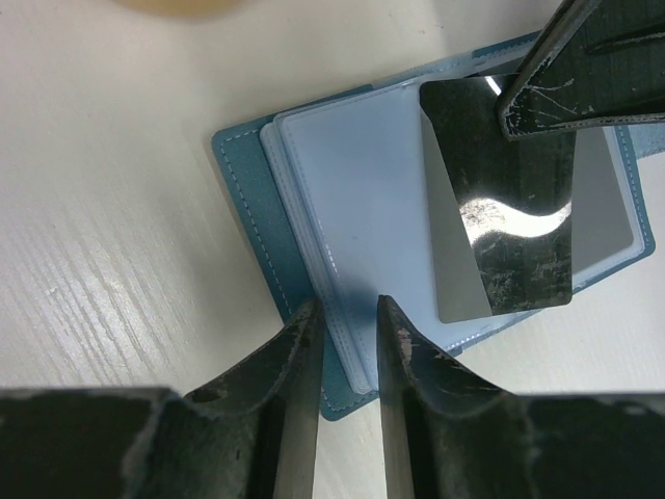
### How far would I have to move to get from the point at (466, 360) to the point at (317, 257) in a straight line in millimeters? No need to be exact.
About 75 mm

### Answer this for the image: the point at (76, 440) closer to the camera than the point at (193, 112)? (yes/no)
Yes

### Roughly how far is the point at (559, 454) from the point at (151, 205) in the actual scene in millimeters? No need to be exact.
About 135 mm

### Less than 210 mm between the lens and the point at (317, 257)? (yes/no)
Yes

### Work out how far the point at (466, 360) is from the camera's viewpoint. Report lengths in millimeters. No need to be exact.
About 172 mm

